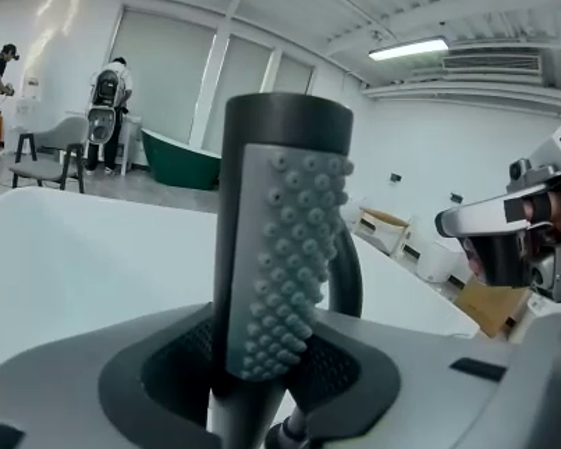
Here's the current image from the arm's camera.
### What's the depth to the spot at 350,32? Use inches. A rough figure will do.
94 in

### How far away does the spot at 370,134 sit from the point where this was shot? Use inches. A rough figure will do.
161 in

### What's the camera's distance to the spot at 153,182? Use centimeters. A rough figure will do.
246 cm

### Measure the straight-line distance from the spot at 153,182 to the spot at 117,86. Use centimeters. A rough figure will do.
130 cm

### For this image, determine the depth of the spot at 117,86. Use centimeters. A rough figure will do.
163 cm

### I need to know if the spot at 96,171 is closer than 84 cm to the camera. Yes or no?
no

